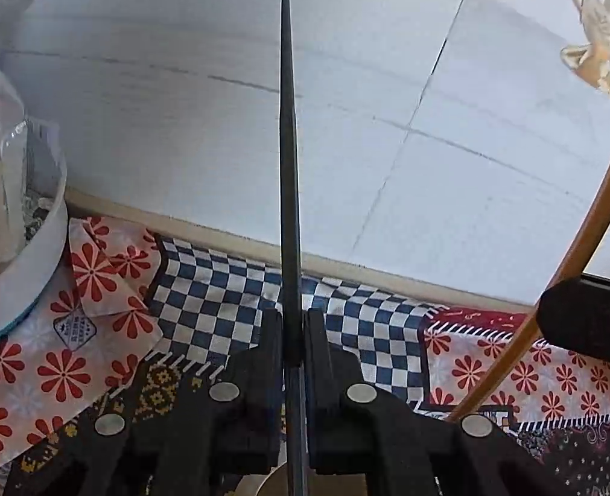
Operator: What's the depth of pixel <260, 263> in this frame? In inches, please. Answer in a sentence.
Robot: It's about 11.3 inches away.
Operator: What's the depth of pixel <555, 98> in this frame? In inches, please. Answer in a sentence.
Robot: It's about 7.1 inches away.
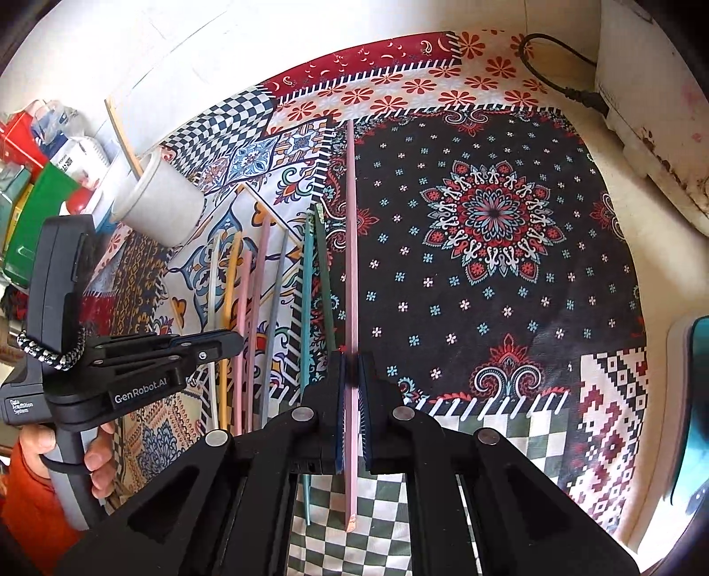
Operator: What's the depth of pixel <313, 172> in this frame? In inches, please. Answer in a sentence.
Robot: It's about 9.4 inches away.
Operator: What's the depth of pixel <548, 321> in this frame? In inches, please. Answer in a sentence.
Robot: It's about 5.2 inches away.
